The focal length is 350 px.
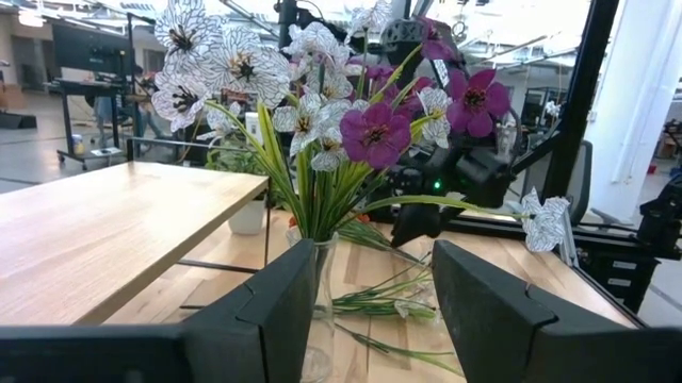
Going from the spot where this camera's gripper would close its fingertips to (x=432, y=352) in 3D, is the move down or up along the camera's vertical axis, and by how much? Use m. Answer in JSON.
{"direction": "down", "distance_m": 0.157}

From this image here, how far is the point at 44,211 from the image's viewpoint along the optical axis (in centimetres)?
28.4

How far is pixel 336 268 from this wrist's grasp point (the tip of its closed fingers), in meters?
0.450

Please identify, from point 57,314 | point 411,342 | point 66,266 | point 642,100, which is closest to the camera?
point 57,314

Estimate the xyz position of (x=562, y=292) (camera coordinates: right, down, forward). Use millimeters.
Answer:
(348, 155, 546)

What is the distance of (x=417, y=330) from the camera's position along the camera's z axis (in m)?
0.423

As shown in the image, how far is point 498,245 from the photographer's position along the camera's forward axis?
0.715m

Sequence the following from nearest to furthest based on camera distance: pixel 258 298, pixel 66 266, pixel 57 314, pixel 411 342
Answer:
pixel 258 298 → pixel 57 314 → pixel 66 266 → pixel 411 342

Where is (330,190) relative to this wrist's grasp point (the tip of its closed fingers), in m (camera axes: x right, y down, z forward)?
(-0.020, -0.022, 0.155)

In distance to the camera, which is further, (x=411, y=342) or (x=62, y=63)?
(x=62, y=63)

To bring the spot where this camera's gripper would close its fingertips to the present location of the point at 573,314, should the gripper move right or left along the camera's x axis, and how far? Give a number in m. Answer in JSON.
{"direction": "right", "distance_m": 0.031}

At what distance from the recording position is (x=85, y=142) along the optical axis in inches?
134.70

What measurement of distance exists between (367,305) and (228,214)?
21.6cm

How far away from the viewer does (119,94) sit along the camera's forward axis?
10.505 ft

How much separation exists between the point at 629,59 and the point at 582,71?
2899 mm

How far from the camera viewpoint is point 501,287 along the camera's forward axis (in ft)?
0.237

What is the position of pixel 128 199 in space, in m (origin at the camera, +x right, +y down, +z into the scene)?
(-0.211, 0.004, 0.335)

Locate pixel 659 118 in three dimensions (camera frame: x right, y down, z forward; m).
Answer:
(2.433, -0.592, 2.637)

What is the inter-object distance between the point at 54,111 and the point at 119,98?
1.130 m

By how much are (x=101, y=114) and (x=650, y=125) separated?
4.765 metres

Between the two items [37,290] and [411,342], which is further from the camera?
[411,342]

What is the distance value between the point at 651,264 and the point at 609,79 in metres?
2.859

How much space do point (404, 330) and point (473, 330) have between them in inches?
14.51

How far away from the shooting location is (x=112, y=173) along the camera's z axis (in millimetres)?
410

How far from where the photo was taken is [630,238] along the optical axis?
735 mm

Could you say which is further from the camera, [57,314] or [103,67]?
[103,67]

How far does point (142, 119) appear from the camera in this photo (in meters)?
3.284
